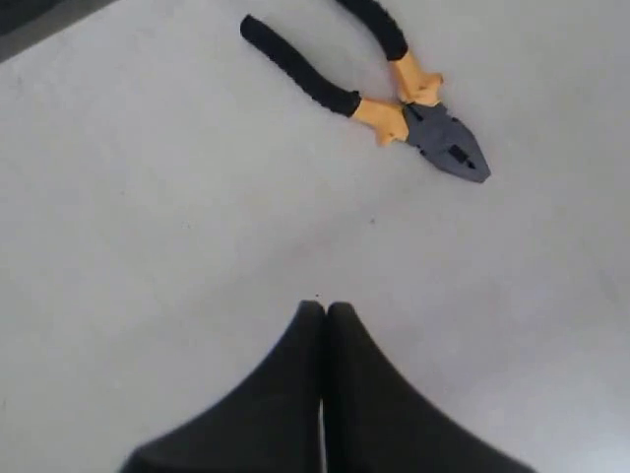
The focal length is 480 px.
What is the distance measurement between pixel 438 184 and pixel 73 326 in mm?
215

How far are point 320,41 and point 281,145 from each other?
55mm

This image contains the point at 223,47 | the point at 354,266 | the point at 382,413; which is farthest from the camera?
the point at 354,266

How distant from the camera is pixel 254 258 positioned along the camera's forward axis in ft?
0.881

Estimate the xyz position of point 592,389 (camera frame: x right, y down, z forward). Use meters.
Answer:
(0.184, 0.114, 0.323)

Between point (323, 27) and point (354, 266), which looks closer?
point (323, 27)

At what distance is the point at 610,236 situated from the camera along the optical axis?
291 millimetres

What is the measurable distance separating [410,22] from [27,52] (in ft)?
0.605

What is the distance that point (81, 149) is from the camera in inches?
9.53

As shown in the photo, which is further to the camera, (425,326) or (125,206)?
(425,326)

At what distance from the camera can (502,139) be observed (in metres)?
0.267

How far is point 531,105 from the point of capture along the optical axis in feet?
0.865

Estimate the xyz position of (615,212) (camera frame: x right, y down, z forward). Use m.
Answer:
(0.177, -0.003, 0.287)

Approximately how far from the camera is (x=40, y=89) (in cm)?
23.3

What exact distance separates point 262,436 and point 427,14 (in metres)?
0.234

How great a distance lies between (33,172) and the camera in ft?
0.795

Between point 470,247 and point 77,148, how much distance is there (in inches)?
8.58

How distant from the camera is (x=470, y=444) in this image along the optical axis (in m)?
0.062

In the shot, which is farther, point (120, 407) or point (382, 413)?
point (120, 407)

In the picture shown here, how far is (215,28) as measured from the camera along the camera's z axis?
23.5cm

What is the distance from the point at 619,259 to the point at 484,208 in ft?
0.313

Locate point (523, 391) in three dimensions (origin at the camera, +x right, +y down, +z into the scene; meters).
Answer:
(0.136, 0.113, 0.317)

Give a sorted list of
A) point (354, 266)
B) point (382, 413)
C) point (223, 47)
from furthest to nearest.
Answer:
point (354, 266) > point (223, 47) > point (382, 413)
